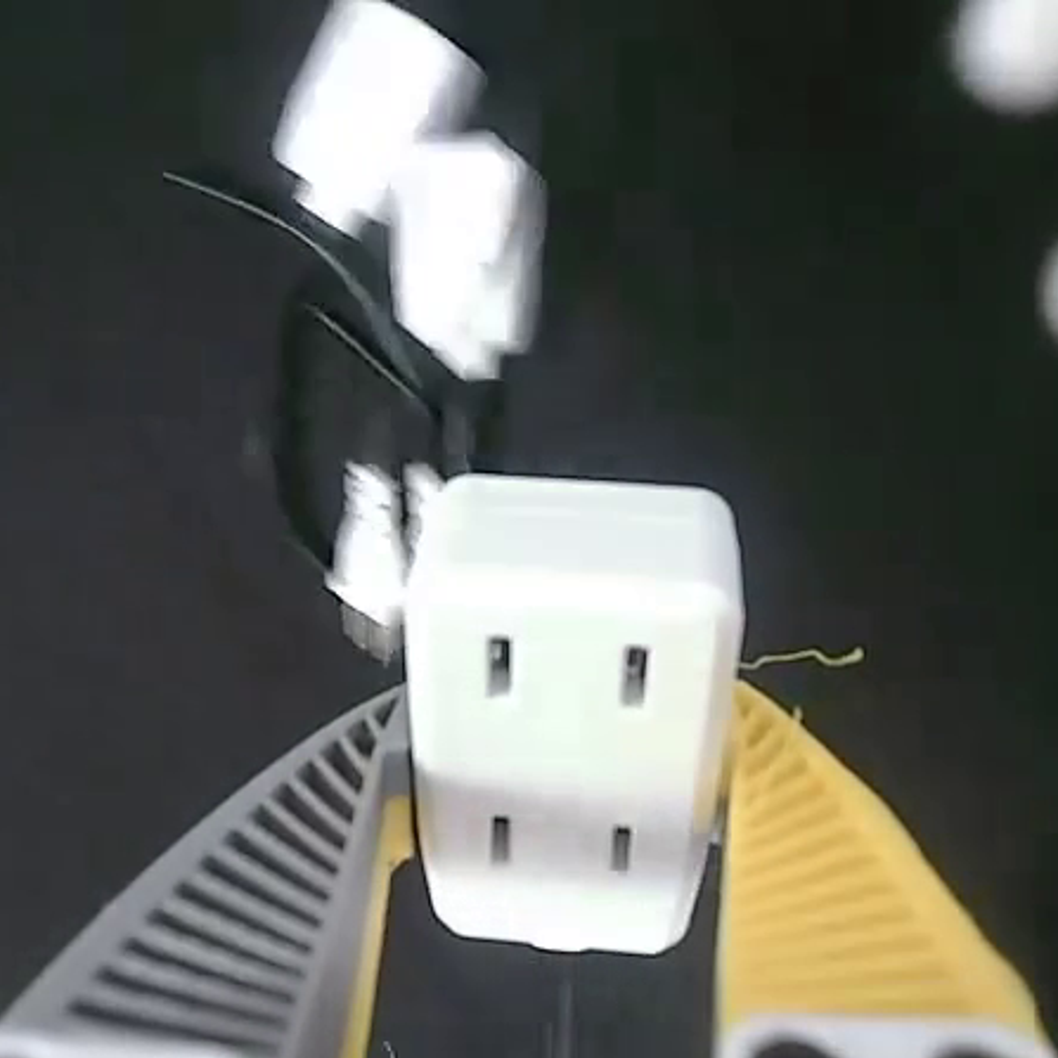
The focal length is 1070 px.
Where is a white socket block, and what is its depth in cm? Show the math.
Pixel: (571, 604)
Edge pixels: (410, 706), (727, 725)
Span in pixels = √((727 - 410)² + (725 - 706)²) = 318 px
Real span ≈ 3.3 cm
Distance from the camera = focal length × real span / span in pixels = 1070 × 3.3 / 318 = 11.1 cm
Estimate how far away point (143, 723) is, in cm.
33.7
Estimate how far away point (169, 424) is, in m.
0.324
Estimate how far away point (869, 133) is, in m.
0.261
